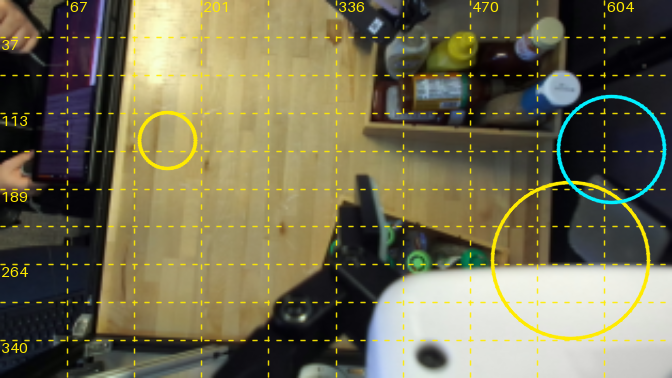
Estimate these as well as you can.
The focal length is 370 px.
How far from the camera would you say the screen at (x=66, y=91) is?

68.5 cm.

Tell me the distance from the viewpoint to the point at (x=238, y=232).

63.6 cm.

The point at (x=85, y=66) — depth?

65.7 cm.

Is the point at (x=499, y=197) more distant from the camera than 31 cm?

Yes.

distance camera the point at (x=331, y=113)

64.7 cm.

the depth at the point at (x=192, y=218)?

63.8 cm.

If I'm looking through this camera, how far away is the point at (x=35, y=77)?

83.2 cm.

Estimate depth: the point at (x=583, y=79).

80.3 cm.

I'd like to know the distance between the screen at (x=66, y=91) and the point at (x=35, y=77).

23.8 cm.

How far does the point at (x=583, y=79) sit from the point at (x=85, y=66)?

100.3 cm.

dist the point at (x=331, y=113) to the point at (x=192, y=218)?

30.4 cm.

